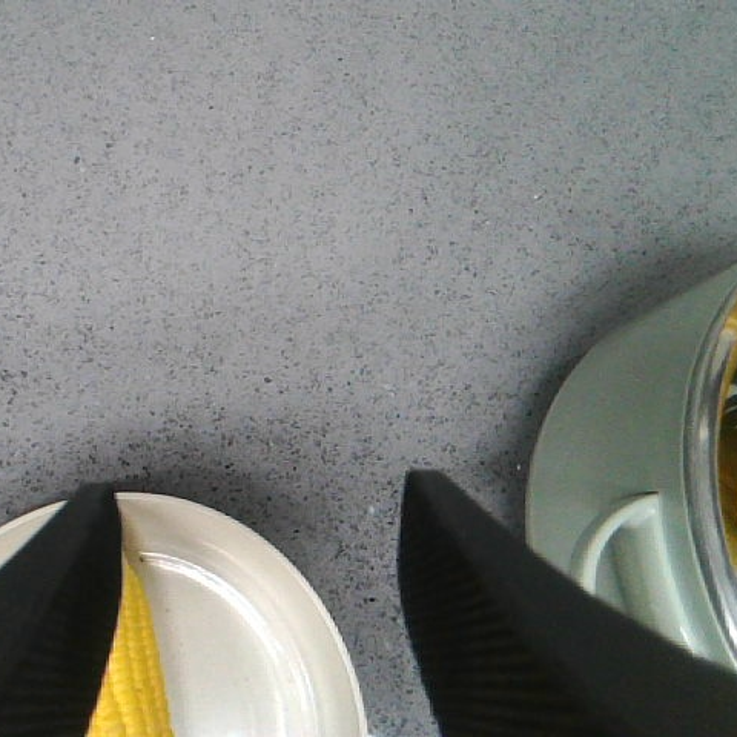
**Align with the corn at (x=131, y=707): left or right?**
left

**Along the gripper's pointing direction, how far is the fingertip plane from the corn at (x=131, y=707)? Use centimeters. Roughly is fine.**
11cm

